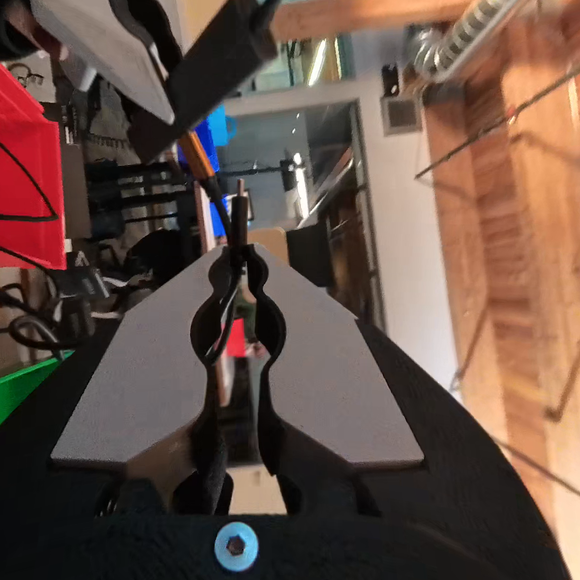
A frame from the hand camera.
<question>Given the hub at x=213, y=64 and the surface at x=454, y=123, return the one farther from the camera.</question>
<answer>the surface at x=454, y=123</answer>
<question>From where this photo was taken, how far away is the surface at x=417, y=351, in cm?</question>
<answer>423.7 cm</answer>
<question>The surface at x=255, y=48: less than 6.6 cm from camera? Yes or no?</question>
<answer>no</answer>
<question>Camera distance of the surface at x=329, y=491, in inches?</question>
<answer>2.4 in</answer>
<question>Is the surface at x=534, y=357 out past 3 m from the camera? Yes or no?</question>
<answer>yes</answer>
